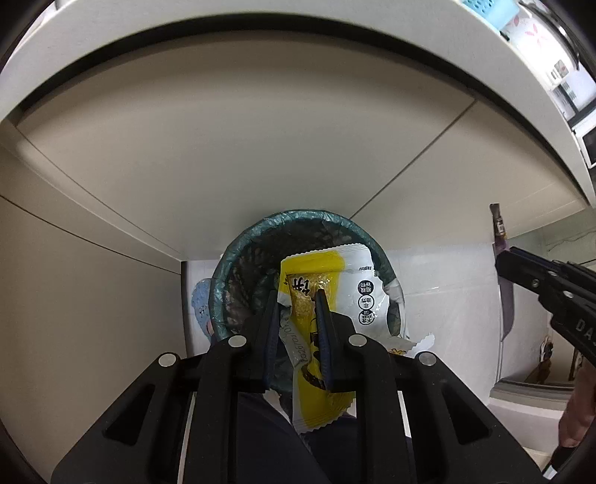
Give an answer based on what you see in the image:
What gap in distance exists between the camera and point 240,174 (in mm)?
229

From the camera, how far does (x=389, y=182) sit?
266mm

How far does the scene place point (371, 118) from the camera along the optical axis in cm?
15.4

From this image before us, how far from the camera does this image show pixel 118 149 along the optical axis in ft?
0.468

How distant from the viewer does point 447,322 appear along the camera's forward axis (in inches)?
34.42

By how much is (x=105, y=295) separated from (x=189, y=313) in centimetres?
47.7

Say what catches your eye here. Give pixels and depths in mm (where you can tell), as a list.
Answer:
- yellow-and-white snack wrapper (328, 283): 130 mm
- purple sachet (504, 290)
- waste bin (298, 238): 410 mm
- beige cabinet (224, 149): 181 mm

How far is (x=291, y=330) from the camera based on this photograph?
0.412 ft

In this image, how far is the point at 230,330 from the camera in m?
0.301

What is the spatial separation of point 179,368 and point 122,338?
1.278 feet

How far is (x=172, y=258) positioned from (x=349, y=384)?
671mm

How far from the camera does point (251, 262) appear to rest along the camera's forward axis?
380 millimetres

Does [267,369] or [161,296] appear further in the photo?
[161,296]

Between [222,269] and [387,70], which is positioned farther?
[222,269]

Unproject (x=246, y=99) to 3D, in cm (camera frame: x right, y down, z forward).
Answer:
(-3.3, -9.7, 12.9)

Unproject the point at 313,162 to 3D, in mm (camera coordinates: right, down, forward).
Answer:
(18, -82, 218)

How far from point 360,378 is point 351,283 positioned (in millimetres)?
73

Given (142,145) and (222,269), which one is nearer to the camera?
(142,145)
